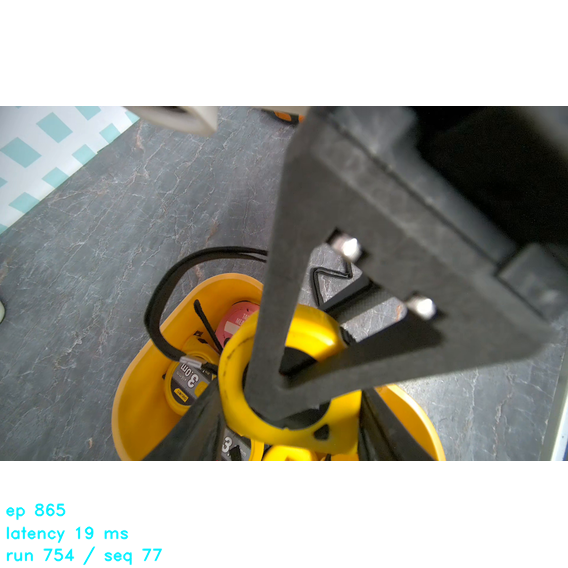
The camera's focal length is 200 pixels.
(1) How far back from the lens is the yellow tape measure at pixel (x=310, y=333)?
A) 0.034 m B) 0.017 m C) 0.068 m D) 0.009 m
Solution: C) 0.068 m
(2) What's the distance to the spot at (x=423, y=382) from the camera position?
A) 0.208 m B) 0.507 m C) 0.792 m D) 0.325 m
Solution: A) 0.208 m
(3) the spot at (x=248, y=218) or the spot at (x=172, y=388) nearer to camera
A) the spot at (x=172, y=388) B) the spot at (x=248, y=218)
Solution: A) the spot at (x=172, y=388)
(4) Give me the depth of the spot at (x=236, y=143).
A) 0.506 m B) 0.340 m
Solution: B) 0.340 m
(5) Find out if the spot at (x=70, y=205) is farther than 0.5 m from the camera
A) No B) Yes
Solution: A) No
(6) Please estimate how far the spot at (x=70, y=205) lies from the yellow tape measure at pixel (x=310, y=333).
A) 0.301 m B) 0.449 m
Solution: B) 0.449 m
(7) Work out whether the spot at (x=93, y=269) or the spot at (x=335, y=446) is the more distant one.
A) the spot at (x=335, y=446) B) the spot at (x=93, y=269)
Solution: B) the spot at (x=93, y=269)
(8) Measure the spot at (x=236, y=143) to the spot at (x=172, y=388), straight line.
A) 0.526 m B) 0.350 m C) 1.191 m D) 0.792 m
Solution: B) 0.350 m
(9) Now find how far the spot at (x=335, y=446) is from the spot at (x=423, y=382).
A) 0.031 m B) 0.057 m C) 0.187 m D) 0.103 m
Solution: C) 0.187 m
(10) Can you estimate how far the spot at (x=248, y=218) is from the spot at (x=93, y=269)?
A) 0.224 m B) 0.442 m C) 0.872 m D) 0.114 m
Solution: A) 0.224 m
